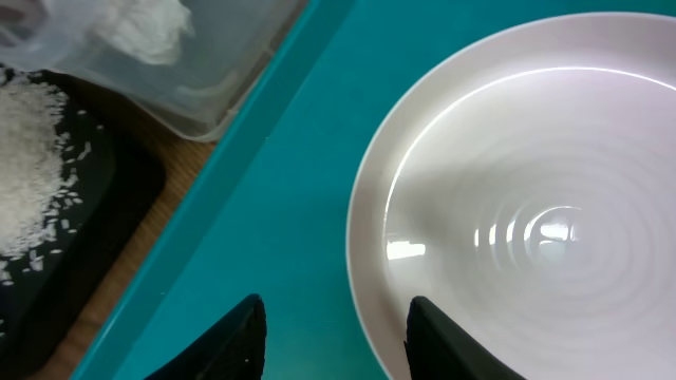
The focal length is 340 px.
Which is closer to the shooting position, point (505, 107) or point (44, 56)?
point (44, 56)

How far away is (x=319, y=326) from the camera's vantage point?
17.5cm

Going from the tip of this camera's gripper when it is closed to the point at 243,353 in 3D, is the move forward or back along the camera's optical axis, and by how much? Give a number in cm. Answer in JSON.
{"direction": "back", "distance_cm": 1.9}

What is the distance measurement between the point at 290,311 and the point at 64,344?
157 mm

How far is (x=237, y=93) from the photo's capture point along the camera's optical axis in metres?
0.20

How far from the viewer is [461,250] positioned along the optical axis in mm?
160

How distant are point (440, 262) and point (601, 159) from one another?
83 millimetres

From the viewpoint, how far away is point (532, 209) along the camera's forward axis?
0.15 m

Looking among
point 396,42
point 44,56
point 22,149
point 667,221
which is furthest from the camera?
point 22,149

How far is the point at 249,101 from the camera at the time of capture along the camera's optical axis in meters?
0.19

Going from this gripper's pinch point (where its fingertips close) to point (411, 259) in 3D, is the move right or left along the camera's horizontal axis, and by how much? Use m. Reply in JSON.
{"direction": "right", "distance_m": 0.037}

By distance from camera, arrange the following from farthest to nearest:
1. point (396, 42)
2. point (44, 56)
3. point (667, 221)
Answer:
point (396, 42)
point (667, 221)
point (44, 56)

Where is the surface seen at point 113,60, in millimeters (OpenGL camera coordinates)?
(-125, 73, -192)

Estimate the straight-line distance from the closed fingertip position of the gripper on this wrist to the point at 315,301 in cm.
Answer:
8.7

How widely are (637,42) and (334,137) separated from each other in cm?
13.7

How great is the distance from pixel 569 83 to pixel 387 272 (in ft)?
0.39

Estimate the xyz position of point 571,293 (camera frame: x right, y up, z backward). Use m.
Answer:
(0.102, -0.045, -0.146)

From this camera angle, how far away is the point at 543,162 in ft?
0.51

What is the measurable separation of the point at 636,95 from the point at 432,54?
0.298ft

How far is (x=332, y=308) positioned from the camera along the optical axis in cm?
17.5

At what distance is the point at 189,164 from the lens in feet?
0.69

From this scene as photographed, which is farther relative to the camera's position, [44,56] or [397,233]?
[397,233]

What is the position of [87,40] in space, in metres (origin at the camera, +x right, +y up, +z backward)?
(-0.135, 0.081, -0.184)

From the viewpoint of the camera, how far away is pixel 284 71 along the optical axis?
7.44 inches

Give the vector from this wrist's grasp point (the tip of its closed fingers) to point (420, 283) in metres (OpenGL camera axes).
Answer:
(0.041, -0.010, -0.068)

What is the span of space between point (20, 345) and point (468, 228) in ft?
0.84
